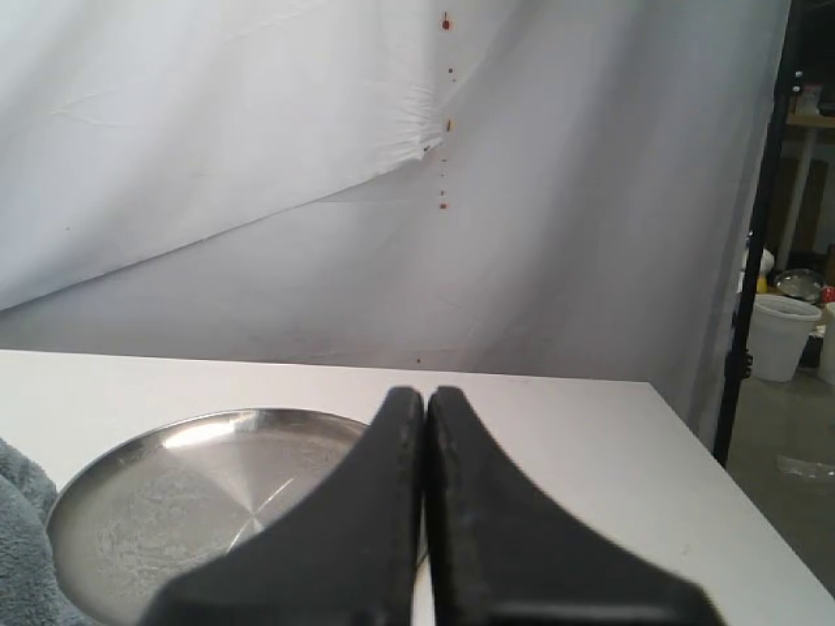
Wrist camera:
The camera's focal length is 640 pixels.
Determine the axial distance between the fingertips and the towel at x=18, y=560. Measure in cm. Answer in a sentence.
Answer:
The approach-axis offset between the TCP and the towel at x=18, y=560 is 15.0 centimetres.
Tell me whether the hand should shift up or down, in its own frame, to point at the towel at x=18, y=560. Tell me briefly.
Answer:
Move down.
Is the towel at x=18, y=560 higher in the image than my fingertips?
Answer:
No.
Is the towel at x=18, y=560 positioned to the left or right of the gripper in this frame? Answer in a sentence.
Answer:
The lateral correction needed for the towel at x=18, y=560 is to the left.
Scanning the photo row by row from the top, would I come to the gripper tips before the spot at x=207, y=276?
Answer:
No.
